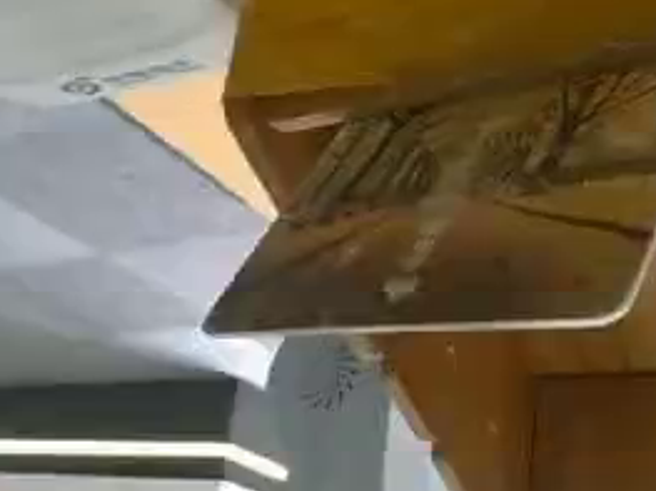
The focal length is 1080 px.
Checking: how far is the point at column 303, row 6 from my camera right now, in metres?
about 0.169 m

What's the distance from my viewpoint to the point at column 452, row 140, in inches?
about 5.7 in

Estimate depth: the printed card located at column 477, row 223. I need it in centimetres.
about 12.9 cm

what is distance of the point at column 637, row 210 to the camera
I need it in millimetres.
about 119 mm

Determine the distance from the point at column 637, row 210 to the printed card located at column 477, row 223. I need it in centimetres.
about 1.8 cm

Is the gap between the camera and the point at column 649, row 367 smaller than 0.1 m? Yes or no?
no

